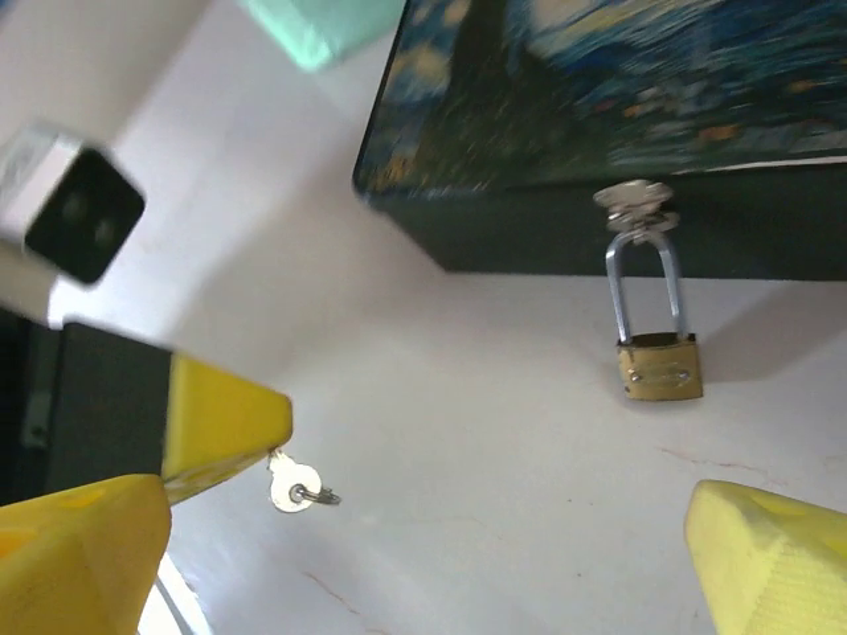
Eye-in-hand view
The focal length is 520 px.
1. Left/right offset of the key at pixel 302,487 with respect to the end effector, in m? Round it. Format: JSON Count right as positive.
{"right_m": -0.04}
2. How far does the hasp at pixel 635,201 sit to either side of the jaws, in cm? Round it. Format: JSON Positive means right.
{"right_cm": 7}
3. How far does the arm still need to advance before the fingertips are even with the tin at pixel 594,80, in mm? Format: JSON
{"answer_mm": 141}
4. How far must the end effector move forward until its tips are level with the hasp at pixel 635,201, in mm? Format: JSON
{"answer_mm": 109}
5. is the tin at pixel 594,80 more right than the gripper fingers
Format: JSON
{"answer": true}
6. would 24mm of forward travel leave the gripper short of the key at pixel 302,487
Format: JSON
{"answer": true}
